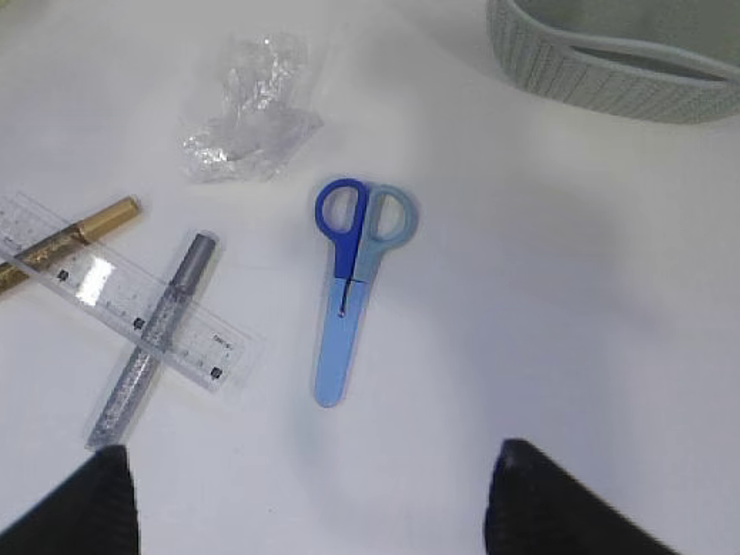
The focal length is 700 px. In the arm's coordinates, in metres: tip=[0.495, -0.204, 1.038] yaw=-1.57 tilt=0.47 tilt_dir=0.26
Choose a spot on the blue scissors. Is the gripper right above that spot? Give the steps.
Blue scissors: pixel (361, 246)
Where the gripper would land: (360, 373)
Offset right in the image ≈ 0.002 m
Offset up in the image ≈ 0.069 m
Image right, in the arm's axes = (cos(yaw), sin(yaw)) = (cos(-1.57), sin(-1.57)) = (0.001, -1.000)
Image up, in the arm's axes = (-sin(yaw), cos(yaw)) = (1.000, 0.001)
Move = offset right × image right + offset up × image up = 0.002 × (0.001, -1.000) + 0.069 × (1.000, 0.001) = (0.069, -0.002) m
Target = tip + move = (0.495, -0.204) + (0.069, -0.002) = (0.564, -0.206) m
Distance to move = √(0.069² + (-0.002)²) = 0.069 m
Lined up (within 0.02 m)? 0.069 ≥ 0.02, so no
